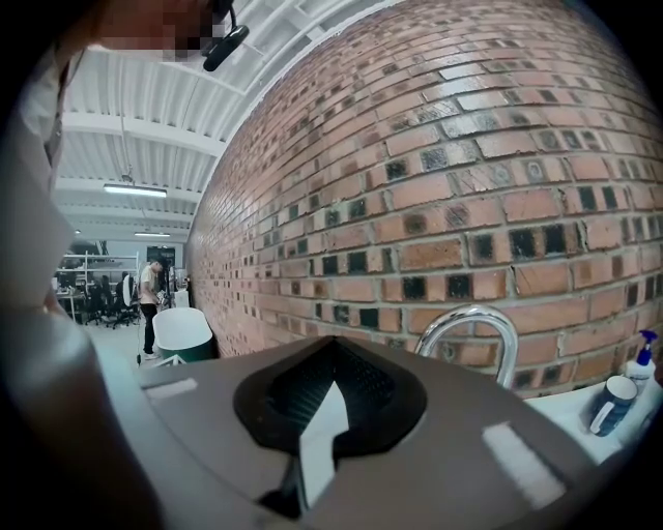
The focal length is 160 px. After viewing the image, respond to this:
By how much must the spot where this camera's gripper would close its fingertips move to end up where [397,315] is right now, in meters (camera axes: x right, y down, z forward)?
(0.132, 0.052, 0.181)

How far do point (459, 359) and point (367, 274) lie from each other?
0.246 m

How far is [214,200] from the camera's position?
1.336m

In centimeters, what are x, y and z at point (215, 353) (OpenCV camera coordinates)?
(-127.6, 99.5, 131.7)

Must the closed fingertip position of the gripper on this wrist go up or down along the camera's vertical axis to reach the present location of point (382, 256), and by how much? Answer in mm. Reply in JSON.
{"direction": "up", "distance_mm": 65}

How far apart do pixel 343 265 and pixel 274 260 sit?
304 mm

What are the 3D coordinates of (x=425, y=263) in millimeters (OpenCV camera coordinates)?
(164, 3, 258)

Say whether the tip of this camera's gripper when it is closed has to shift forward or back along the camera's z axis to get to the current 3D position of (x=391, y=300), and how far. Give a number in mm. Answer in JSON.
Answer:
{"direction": "forward", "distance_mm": 190}

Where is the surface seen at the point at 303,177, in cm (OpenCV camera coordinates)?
(-9.7, -26.8, 45.7)

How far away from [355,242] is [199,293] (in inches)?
110.89

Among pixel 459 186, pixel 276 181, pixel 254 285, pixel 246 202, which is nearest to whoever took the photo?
pixel 459 186

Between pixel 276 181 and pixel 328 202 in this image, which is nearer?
pixel 328 202

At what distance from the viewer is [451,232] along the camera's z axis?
0.229 metres

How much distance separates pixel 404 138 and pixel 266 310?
0.704 m

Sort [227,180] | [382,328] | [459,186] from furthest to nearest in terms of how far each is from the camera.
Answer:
[227,180], [382,328], [459,186]

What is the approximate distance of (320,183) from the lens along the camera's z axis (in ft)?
1.342

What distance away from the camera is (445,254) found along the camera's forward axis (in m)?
0.236

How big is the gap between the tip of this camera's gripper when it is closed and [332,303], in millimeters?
286

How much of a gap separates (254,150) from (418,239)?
3.217 ft

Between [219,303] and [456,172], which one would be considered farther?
[219,303]

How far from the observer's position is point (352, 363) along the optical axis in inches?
3.30

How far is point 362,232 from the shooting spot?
335 mm

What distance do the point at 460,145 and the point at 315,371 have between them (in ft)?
1.294

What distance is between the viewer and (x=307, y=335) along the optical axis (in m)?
0.445

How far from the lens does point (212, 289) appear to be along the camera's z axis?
49.85 inches

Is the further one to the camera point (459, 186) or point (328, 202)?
point (328, 202)

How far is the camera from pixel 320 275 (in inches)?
16.12
